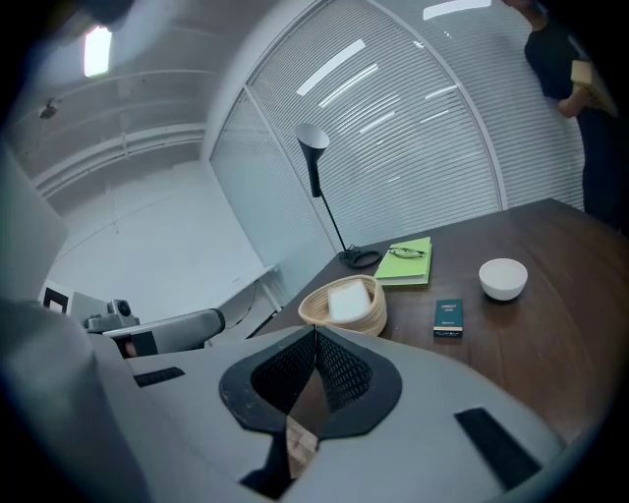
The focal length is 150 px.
Prompt: farther from camera: the spot at pixel column 212, row 302 or the spot at pixel column 320, row 197?
1. the spot at pixel column 320, row 197 2. the spot at pixel column 212, row 302
Response: 2

Prompt: farther from camera: the spot at pixel column 430, row 320 or the spot at pixel column 189, row 304?
1. the spot at pixel column 189, row 304 2. the spot at pixel column 430, row 320
Response: 1

Prompt: farther from camera: the spot at pixel column 438, row 211 or the spot at pixel column 272, row 325?
1. the spot at pixel column 438, row 211 2. the spot at pixel column 272, row 325
Response: 1

Prompt: From the camera, how far is the spot at pixel column 293, row 194?
1. 101.2 inches 2. 66.3 inches 3. 43.4 inches
Response: 3

